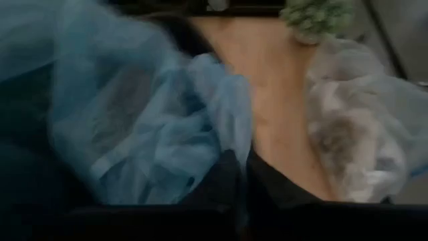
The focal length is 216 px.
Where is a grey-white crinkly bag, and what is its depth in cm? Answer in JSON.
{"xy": [354, 134], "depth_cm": 34.4}
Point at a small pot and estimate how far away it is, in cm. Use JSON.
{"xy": [311, 16], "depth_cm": 44.7}
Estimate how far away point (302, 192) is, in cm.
6.3
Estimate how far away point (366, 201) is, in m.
0.338
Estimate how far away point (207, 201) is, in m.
0.058
